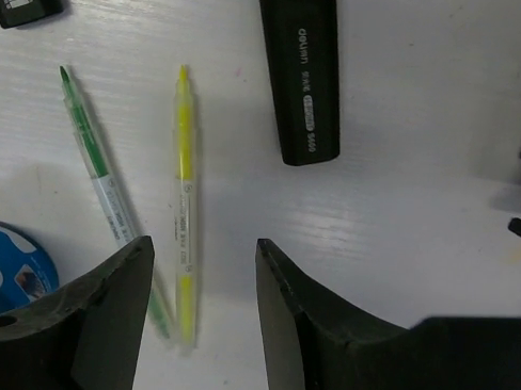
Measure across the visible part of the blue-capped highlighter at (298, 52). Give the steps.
Physical span ≈ 2.5 cm
Edges: (267, 54), (336, 50)
Apparent span = sqrt((336 - 267)^2 + (54 - 50)^2) = 69 px
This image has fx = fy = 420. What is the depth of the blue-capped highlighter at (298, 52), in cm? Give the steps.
Depth = focal length * physical span / apparent span = 420 * 2.5 / 69 = 15.2 cm
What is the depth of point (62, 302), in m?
0.088
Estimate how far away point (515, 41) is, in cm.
16.3
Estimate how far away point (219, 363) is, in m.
0.229
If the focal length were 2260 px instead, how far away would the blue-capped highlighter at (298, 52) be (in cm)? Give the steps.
Depth = focal length * physical span / apparent span = 2260 * 2.5 / 69 = 81.9 cm
